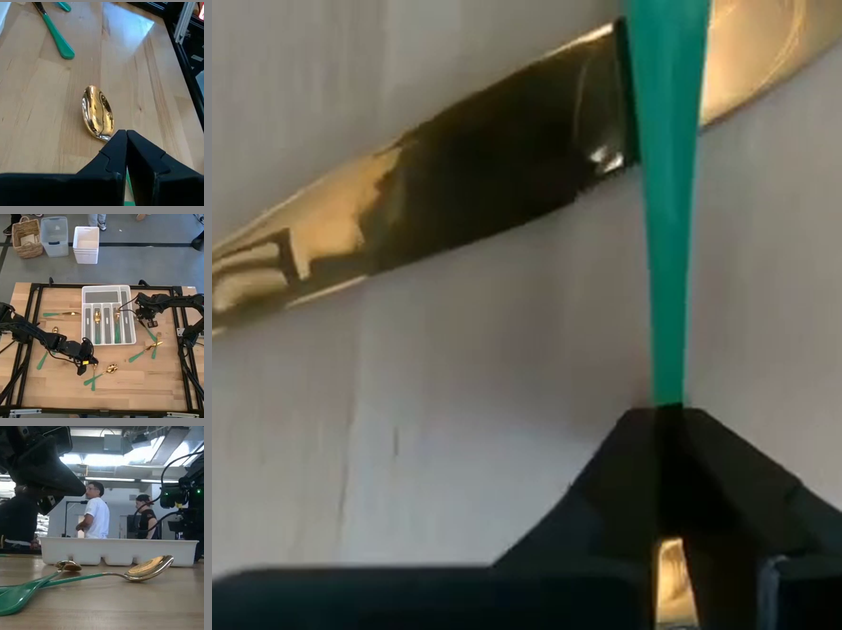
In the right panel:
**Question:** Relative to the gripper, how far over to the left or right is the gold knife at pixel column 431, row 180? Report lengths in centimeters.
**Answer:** 3.3 centimeters to the left.

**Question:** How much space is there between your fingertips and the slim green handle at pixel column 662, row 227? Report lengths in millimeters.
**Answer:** Roughly 39 millimeters.

